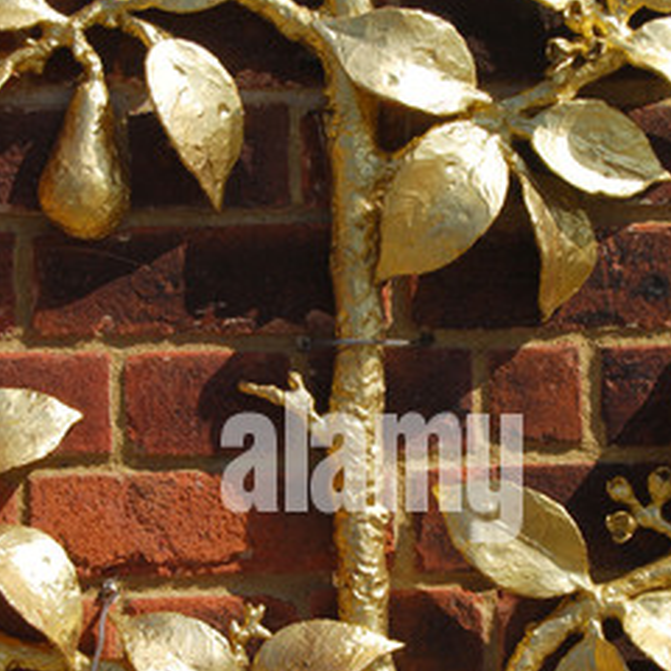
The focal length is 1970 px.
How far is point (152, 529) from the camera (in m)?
1.203
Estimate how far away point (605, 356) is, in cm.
122.1
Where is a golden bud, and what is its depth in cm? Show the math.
Pixel: (88, 169)
Opposite edges: (82, 236), (90, 79)
Size in the image = √((90 - 82)² + (236 - 79)²) = 157 px
Real size ≈ 9.3 cm
Distance from the camera = focal length × real size / size in the image = 1970 × 9.3 / 157 = 116.7 cm
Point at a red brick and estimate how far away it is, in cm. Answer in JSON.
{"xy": [613, 286], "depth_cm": 121.8}
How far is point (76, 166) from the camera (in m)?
1.166
